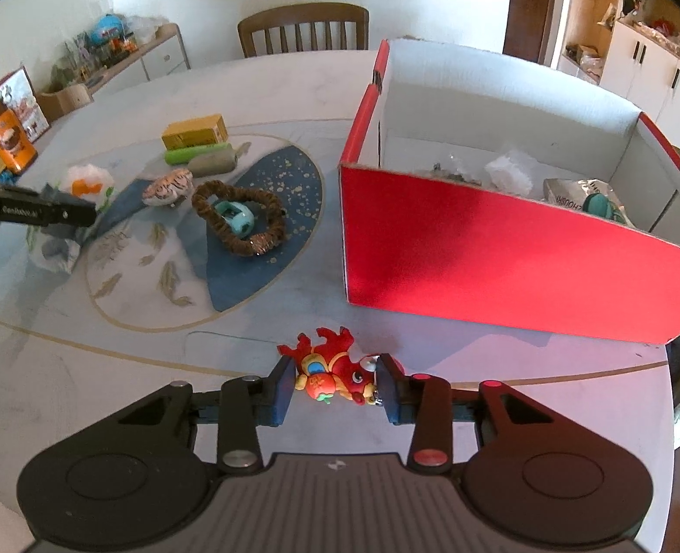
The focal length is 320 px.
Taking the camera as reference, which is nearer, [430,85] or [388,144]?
[430,85]

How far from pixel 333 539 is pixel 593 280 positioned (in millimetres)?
164

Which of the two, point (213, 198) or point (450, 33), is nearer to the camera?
point (213, 198)

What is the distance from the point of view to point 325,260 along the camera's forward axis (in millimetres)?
227

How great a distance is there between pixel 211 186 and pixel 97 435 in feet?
0.679

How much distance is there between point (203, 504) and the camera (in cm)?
4.0

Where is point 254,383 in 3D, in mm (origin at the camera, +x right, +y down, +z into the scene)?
(-26, 32, 91)

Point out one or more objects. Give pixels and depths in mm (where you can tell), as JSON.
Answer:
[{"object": "cluttered sideboard", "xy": [121, 42]}, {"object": "wooden chair", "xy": [304, 16], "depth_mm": 835}, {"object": "teal ball", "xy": [236, 216], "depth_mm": 231}, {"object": "red dragon toy", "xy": [334, 368], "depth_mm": 139}, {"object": "open red box", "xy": [490, 255], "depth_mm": 136}, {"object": "brown woven ring", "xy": [269, 203]}]

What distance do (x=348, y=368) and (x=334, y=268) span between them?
0.312ft

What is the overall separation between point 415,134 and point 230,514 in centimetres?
33.3

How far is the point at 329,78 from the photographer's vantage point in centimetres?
41.6

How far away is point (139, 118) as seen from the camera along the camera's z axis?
1.374 ft

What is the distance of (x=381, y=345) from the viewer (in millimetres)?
189

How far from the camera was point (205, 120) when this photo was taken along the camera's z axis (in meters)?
0.307

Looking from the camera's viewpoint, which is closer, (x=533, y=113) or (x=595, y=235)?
(x=595, y=235)

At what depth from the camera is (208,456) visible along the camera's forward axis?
6.11 inches

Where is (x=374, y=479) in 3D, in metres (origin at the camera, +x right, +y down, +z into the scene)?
(0.006, 0.036, 0.049)

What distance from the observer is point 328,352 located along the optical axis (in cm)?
14.4
